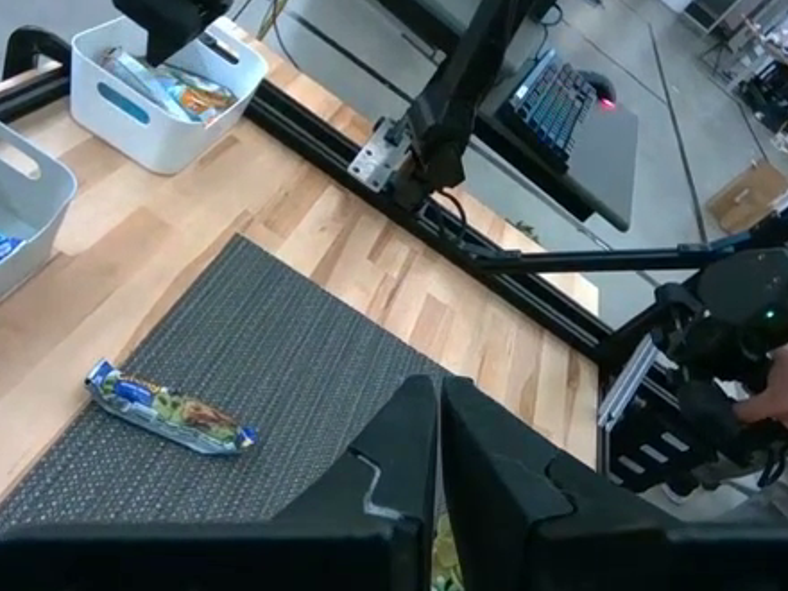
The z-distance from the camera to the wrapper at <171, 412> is 17.3 inches.
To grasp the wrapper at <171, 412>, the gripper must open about 1.3 inches.
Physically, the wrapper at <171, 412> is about 5.1 inches in length.
